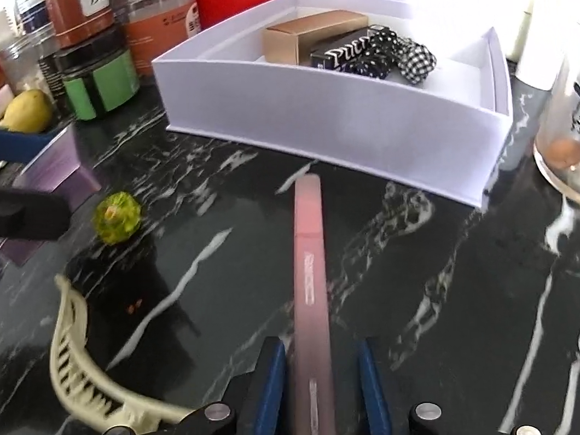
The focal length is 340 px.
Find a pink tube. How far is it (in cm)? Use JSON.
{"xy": [311, 241], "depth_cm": 15.2}
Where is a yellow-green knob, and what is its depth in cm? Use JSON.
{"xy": [119, 219], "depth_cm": 14.5}
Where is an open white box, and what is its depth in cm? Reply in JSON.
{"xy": [330, 126], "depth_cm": 17.4}
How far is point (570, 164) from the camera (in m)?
0.166
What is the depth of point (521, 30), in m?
0.275
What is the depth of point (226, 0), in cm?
25.8
